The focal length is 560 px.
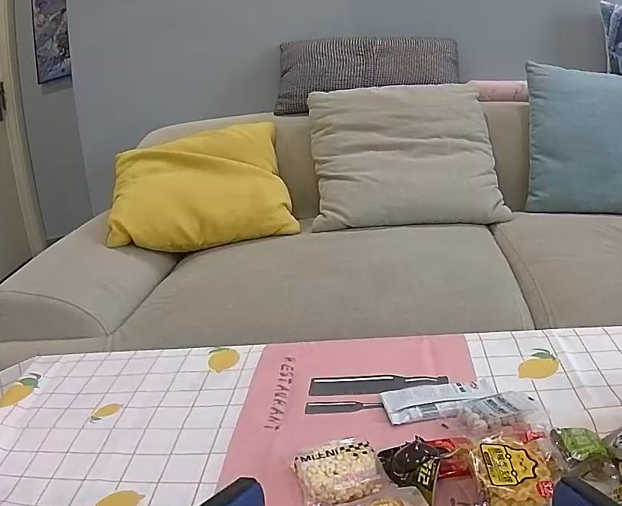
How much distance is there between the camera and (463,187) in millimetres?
1254

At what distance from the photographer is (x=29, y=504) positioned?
1.773ft

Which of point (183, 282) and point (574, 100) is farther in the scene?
point (574, 100)

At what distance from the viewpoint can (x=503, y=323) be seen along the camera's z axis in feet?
2.760

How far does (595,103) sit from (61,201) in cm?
271.1

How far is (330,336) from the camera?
85.6 cm

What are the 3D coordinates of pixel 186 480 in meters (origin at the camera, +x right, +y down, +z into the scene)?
(-0.142, 0.237, 0.561)

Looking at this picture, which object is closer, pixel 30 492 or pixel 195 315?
pixel 30 492

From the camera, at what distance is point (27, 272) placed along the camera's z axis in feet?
3.540

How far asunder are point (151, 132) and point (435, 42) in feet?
2.819

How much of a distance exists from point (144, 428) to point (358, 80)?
1135 mm

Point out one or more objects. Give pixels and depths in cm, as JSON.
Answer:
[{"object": "beige sofa", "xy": [405, 272], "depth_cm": 100.4}, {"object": "green packet", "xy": [582, 445], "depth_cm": 46.6}, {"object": "table", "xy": [119, 445], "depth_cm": 63.3}, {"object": "pale flat pouch", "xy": [443, 400], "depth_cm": 62.8}, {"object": "yellow packet", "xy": [511, 471], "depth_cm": 46.5}]

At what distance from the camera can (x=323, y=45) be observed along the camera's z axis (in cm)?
155.3

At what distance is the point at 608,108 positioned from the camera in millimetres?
1275

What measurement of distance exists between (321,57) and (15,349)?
1.093 m

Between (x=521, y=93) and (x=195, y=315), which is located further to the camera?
(x=521, y=93)

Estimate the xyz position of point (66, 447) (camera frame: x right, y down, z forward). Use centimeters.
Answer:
(-32.1, 22.9, 63.8)

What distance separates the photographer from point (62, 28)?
8.542 feet
